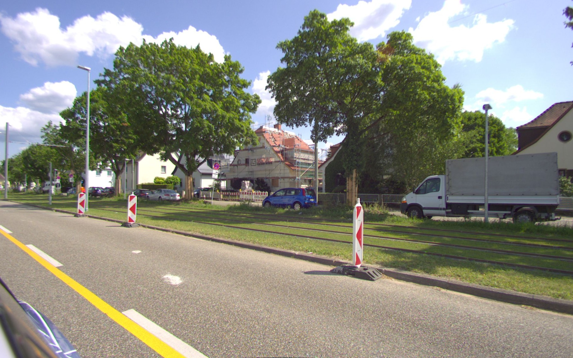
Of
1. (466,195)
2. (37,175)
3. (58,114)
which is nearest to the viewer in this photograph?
(466,195)

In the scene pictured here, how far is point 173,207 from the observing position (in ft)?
78.9

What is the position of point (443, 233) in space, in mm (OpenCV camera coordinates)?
(5353, 1792, 9897)

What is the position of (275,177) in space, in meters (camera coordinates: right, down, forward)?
(-0.87, -0.09, 38.82)

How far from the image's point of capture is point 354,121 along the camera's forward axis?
15.8 metres

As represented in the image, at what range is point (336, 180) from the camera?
33.1m

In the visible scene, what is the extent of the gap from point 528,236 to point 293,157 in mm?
28127

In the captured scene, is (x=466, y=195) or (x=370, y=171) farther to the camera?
(x=370, y=171)

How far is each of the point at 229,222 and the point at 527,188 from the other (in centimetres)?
1195

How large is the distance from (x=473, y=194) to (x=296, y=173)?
25.7 metres

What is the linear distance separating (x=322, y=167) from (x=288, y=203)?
15663mm

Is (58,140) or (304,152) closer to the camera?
(304,152)

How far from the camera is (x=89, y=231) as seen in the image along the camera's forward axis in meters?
10.0

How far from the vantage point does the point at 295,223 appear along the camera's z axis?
12.8 meters

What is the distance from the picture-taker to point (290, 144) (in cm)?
4050

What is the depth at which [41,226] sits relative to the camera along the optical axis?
11.2 m

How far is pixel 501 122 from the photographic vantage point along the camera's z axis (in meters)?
38.4

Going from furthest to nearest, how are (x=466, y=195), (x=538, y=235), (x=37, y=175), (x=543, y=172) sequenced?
(x=37, y=175), (x=466, y=195), (x=543, y=172), (x=538, y=235)

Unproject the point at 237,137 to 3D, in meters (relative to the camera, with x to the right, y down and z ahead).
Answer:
(-4.60, -4.05, 30.88)

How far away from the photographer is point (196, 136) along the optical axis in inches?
969

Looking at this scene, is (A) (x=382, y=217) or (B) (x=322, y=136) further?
(B) (x=322, y=136)

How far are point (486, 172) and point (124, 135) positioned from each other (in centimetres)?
3731

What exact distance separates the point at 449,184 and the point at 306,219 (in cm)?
655
